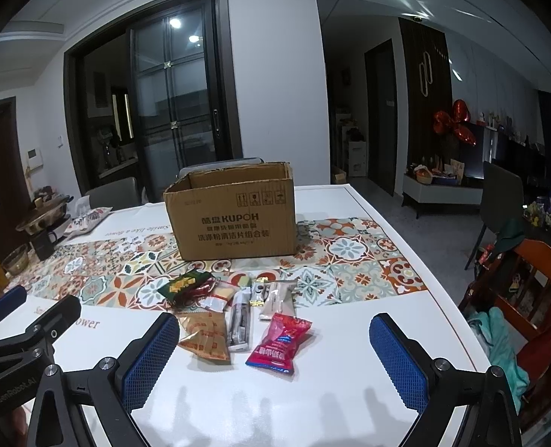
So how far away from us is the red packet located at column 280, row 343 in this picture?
23.8 centimeters
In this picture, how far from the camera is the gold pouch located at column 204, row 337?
23.8 centimeters
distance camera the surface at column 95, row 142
219.0 centimeters
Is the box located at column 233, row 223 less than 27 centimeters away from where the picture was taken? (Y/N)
N
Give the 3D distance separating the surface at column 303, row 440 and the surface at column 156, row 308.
29.9 centimeters
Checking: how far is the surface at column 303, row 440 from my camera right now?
14.8 centimeters
